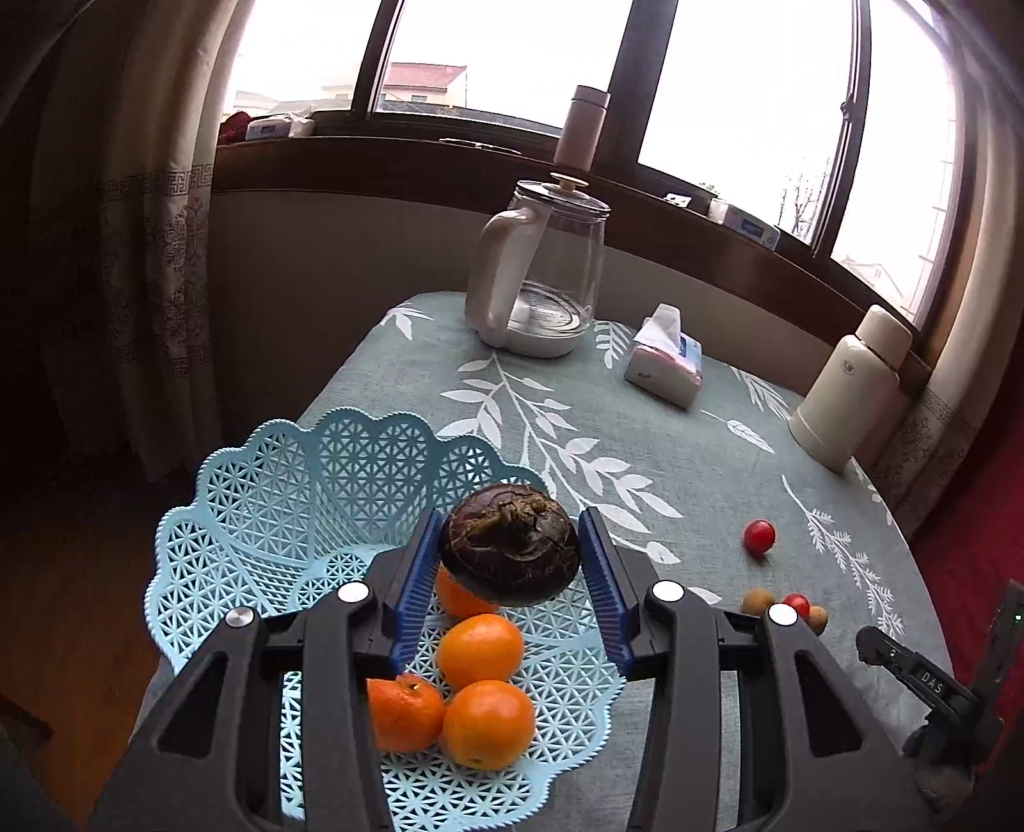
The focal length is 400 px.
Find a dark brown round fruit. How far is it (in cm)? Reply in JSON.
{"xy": [511, 544], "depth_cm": 9.9}
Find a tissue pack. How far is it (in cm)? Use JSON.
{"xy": [666, 359], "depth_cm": 43.0}
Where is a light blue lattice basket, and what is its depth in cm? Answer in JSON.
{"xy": [282, 487], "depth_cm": 18.7}
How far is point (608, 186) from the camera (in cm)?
56.1
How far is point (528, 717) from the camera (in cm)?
12.3
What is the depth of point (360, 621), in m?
0.07
